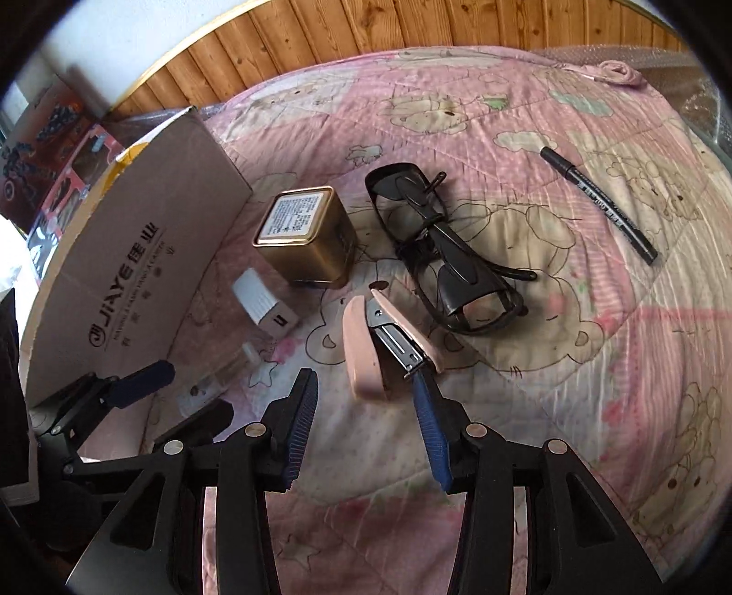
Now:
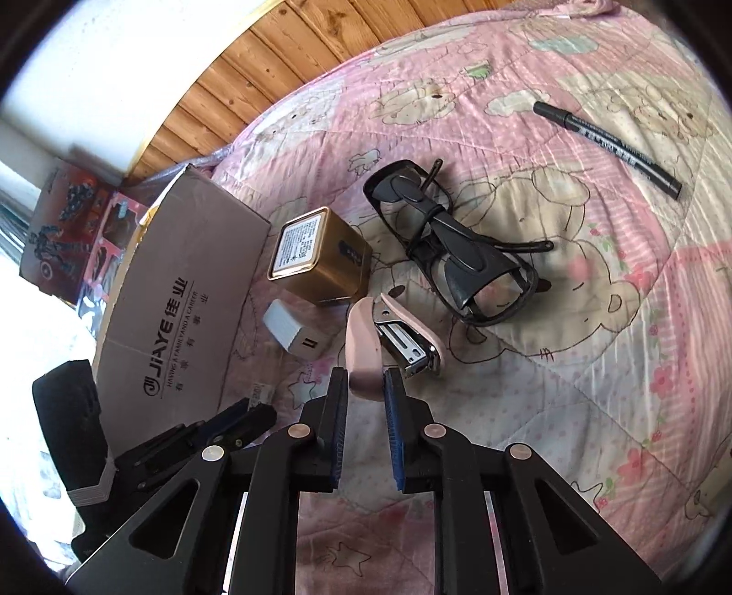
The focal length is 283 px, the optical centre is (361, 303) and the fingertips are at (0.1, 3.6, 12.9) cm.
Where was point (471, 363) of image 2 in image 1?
[447, 369]
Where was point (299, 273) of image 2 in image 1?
[290, 245]
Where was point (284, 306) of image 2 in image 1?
[259, 277]
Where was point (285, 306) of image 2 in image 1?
[259, 277]
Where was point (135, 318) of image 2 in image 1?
[96, 256]
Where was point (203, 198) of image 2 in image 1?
[196, 146]
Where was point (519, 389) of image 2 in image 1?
[488, 399]
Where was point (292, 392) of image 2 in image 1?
[250, 369]
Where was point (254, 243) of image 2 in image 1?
[232, 206]
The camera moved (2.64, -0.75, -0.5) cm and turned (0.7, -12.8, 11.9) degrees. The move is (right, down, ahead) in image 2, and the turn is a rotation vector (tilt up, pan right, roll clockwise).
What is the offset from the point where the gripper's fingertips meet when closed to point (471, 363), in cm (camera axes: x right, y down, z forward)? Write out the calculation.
Same point in image 1: (447, 369)
Lens distortion: small
Corrected for the turn = (447, 369) rotated by (-0.7, 12.8, -11.9) degrees = (536, 352)
Shift in x = 536 - 471 = 65 px
Pixels from centre = 536 - 361 = 175 px
Depth = (focal length · move right - pixels from centre · move ahead) / shift = (283 · 2.64 - 175 · (-0.5)) / 65 = (747.12 - (-87.5)) / 65 = 834.62 / 65 = 12.8 cm
Right of the camera ≈ 5.3 cm
Down from the camera ≈ 2.9 cm
From the fingertips = (right, down, depth) - fingertips = (5.3, 2.9, 12.8) - (0.1, 3.6, 12.9) = (5.2, -0.7, -0.1) cm
Between the fingers? no
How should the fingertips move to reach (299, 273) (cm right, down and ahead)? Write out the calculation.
Same point in image 1: (290, 245)
Lens distortion: small
Corrected for the turn = (290, 245) rotated by (-0.7, 12.8, -11.9) degrees = (345, 259)
Shift in x = 345 - 299 = 46 px
Pixels from centre = 345 - 361 = -16 px
Depth = (focal length · move right - pixels from centre · move ahead) / shift = (283 · 2.64 - (-16) · (-0.5)) / 46 = (747.12 - 8) / 46 = 739.12 / 46 = 16.1 cm
Right of the camera = (x - centre x) · depth / focal length = (299 - 361) · 16.1 / 283 = -3.5 cm
Down from the camera = (y - centre y) · depth / focal length = (273 - 303) · 16.1 / 283 = -1.7 cm
From the fingertips = (right, down, depth) - fingertips = (-3.5, -1.7, 16.1) - (0.1, 3.6, 12.9) = (-3.6, -5.3, 3.2) cm
Between the fingers? no
